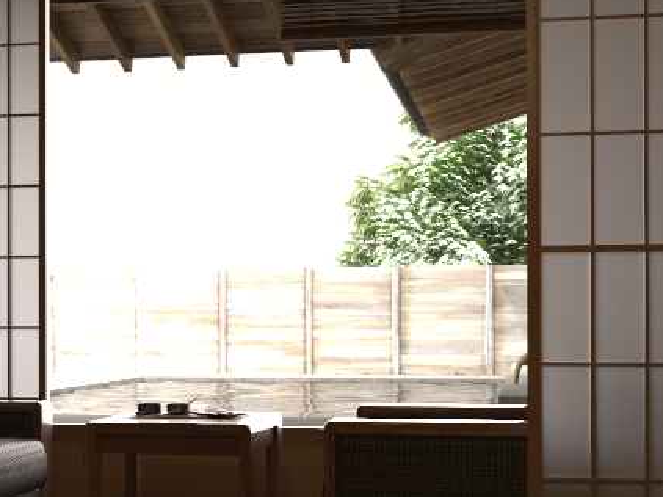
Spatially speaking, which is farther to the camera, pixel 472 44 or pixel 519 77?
pixel 519 77

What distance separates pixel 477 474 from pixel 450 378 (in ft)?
22.3

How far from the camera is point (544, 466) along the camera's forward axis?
6.26 metres

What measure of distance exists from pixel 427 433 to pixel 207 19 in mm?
3558

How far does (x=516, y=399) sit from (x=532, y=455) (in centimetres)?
266

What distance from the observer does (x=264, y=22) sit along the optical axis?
22.9 feet

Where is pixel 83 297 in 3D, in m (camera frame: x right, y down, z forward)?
(-2.13, 0.42, 11.81)

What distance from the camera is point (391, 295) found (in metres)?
11.4

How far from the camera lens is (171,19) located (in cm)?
698

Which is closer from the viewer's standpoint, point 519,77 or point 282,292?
point 519,77

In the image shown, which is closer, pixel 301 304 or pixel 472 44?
pixel 472 44

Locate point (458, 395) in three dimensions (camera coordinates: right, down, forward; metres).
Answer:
(0.80, 0.93, 8.81)

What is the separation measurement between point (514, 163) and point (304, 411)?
8.66 metres

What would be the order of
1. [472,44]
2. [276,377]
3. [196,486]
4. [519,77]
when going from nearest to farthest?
[196,486] < [472,44] < [519,77] < [276,377]

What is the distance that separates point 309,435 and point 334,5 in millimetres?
1672

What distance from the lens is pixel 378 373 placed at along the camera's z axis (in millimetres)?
11431

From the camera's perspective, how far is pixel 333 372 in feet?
37.7

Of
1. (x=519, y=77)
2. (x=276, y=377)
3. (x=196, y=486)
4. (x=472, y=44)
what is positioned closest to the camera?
(x=196, y=486)

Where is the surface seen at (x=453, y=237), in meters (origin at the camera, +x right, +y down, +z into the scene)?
(1.35, -0.12, 15.62)

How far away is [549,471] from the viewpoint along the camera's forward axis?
6.25m

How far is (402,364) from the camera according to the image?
449 inches

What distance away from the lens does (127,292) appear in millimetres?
11757

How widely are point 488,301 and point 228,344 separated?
7.16ft
